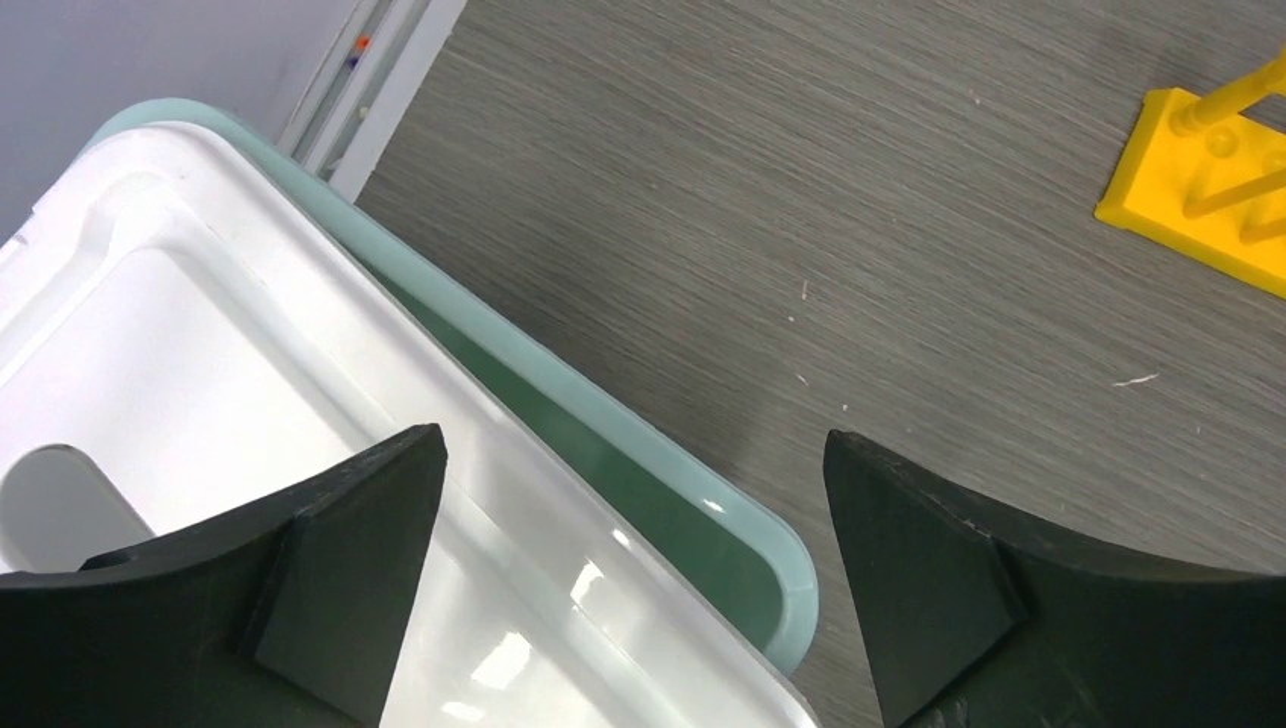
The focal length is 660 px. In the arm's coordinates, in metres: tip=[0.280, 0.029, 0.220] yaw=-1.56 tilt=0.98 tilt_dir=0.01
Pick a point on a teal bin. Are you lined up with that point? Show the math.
Teal bin: pixel (721, 537)
Spot straight below the gripper: (630, 443)
Gap right in the picture ≈ 0.030 m
Gap up in the picture ≈ -0.030 m
Picture right, in the arm's axes = (cos(yaw), sin(yaw)) = (cos(-1.56), sin(-1.56)) = (0.011, -1.000)
Picture up, in the arm's axes = (-sin(yaw), cos(yaw)) = (1.000, 0.011)
Move = gap right × picture right + gap up × picture up = 0.030 × (0.011, -1.000) + (-0.030) × (1.000, 0.011) = (-0.030, -0.030) m
New position = tip + move = (0.280, 0.029) + (-0.030, -0.030) = (0.250, -0.001) m
Distance to move = √((-0.030)² + (-0.030)²) = 0.042 m
Lined up (within 0.02 m)? 0.042 ≥ 0.02, so no
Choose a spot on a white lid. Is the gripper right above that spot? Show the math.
White lid: pixel (216, 360)
Spot straight below the gripper: (630, 443)
Gap right in the picture ≈ -0.121 m
Gap up in the picture ≈ 0.024 m
Picture right, in the arm's axes = (cos(yaw), sin(yaw)) = (cos(-1.56), sin(-1.56)) = (0.011, -1.000)
Picture up, in the arm's axes = (-sin(yaw), cos(yaw)) = (1.000, 0.011)
Move = gap right × picture right + gap up × picture up = -0.121 × (0.011, -1.000) + 0.024 × (1.000, 0.011) = (0.023, 0.121) m
New position = tip + move = (0.280, 0.029) + (0.023, 0.121) = (0.303, 0.150) m
Distance to move = √(0.023² + 0.121²) = 0.123 m
Lined up (within 0.02 m)? 0.123 ≥ 0.02, so no
